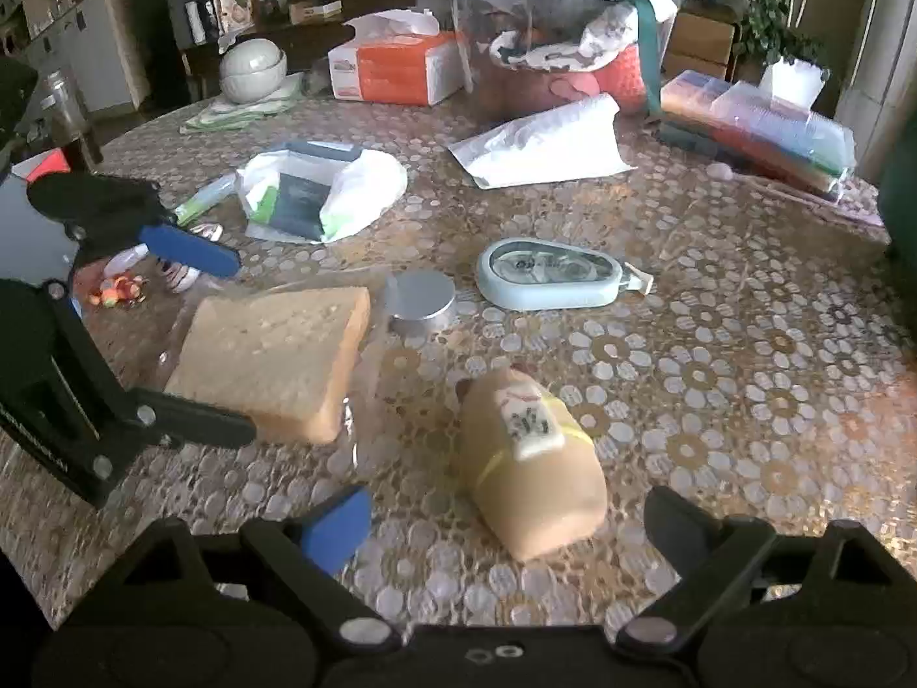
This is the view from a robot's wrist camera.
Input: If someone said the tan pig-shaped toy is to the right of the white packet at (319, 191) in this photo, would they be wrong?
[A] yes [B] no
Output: [B]
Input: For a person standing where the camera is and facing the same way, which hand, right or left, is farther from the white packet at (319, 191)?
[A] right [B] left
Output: [A]
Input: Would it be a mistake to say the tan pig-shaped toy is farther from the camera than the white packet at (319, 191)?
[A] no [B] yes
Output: [B]
